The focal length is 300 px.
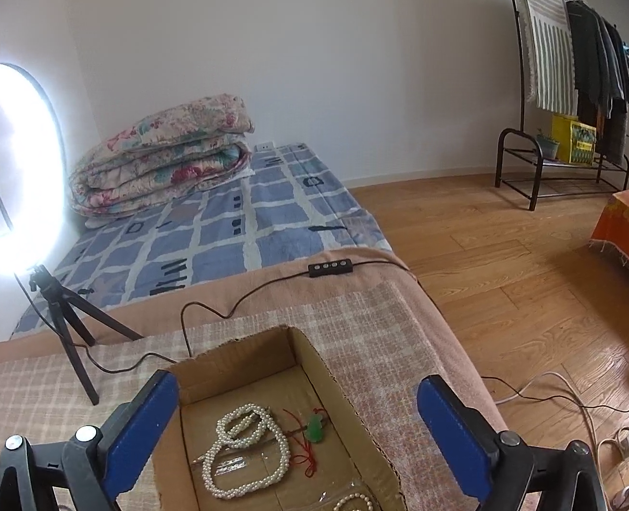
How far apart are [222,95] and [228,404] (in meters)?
1.07

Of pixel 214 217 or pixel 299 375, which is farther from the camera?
pixel 214 217

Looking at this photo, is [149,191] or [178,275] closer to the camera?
[178,275]

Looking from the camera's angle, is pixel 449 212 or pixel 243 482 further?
pixel 449 212

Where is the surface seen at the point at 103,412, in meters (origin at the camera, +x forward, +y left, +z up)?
(0.276, 0.280, -0.202)

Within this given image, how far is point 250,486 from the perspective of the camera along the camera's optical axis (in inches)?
7.83

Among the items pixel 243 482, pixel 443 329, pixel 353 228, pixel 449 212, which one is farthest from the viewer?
pixel 449 212

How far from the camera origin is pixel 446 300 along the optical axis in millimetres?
828

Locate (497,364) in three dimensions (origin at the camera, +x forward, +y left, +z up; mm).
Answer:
(612, -473, -260)

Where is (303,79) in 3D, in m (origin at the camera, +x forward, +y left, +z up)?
(1.270, 0.039, 0.869)

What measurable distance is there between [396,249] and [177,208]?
0.78 metres

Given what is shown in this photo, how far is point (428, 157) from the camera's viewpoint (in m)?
1.60

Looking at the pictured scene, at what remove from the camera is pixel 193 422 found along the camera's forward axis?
26.4cm

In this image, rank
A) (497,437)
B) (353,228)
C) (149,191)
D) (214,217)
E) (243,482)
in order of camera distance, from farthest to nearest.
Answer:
1. (149,191)
2. (214,217)
3. (353,228)
4. (243,482)
5. (497,437)

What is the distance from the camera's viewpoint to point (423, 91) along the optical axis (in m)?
1.38

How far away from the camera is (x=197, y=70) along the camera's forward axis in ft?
3.74

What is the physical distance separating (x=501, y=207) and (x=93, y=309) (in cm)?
162.0

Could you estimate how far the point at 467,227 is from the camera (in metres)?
1.16

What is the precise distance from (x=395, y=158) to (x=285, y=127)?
2.066ft

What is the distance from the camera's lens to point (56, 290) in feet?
0.91

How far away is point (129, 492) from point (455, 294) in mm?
924

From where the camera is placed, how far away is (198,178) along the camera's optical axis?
96.4 centimetres

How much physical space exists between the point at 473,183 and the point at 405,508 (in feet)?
5.85
